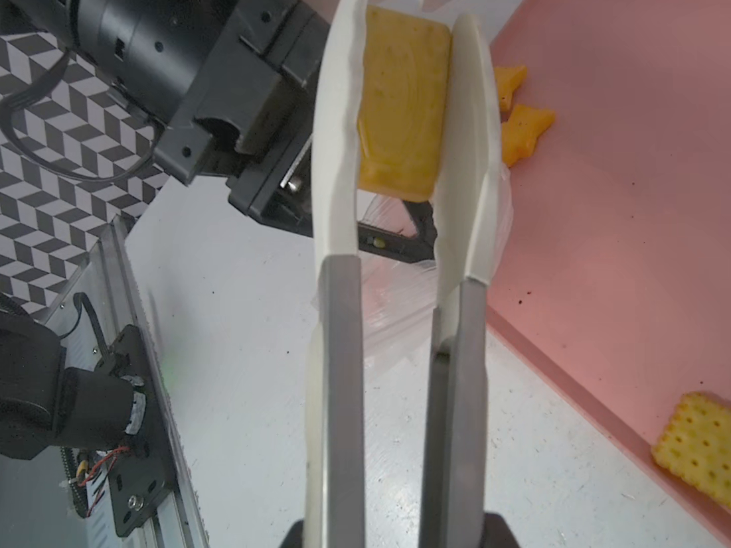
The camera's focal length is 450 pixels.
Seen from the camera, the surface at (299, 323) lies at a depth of 33.2 cm.
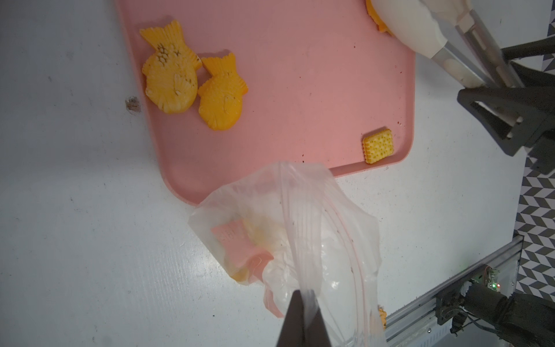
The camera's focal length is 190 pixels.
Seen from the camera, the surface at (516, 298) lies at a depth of 35.1 cm.
